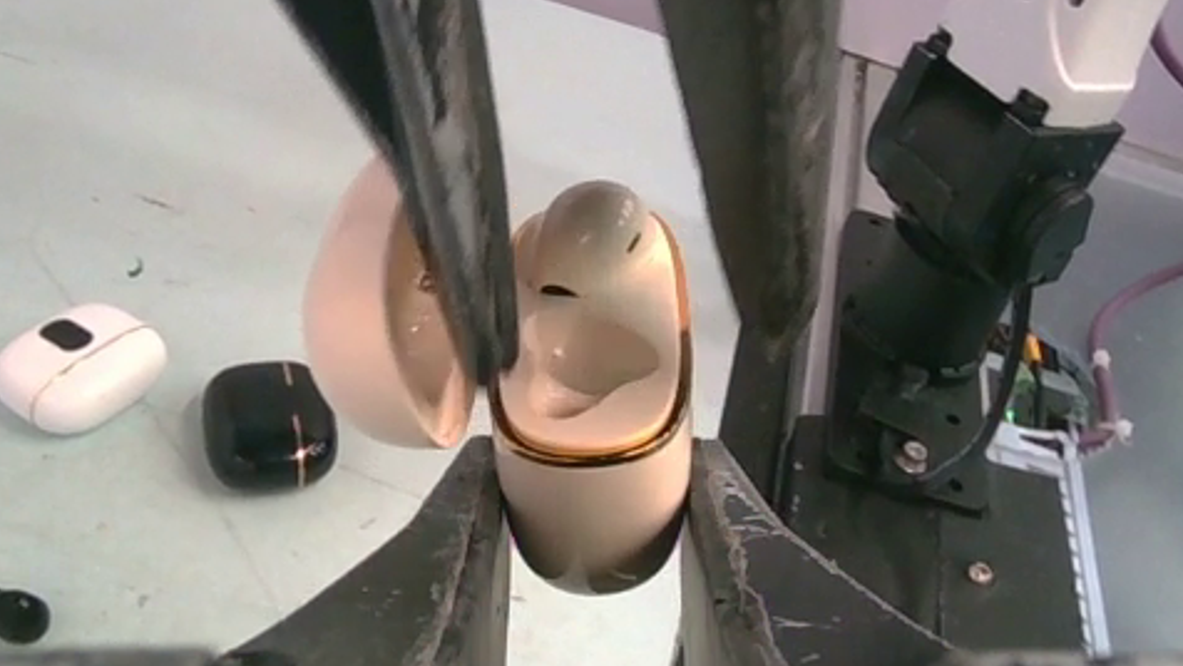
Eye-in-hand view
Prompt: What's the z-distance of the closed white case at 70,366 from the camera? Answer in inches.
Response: 14.4 in

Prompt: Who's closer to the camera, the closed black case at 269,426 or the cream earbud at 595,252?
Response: the cream earbud

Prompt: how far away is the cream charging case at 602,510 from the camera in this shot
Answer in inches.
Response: 4.4 in

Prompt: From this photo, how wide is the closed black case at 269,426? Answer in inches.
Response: 1.8 in

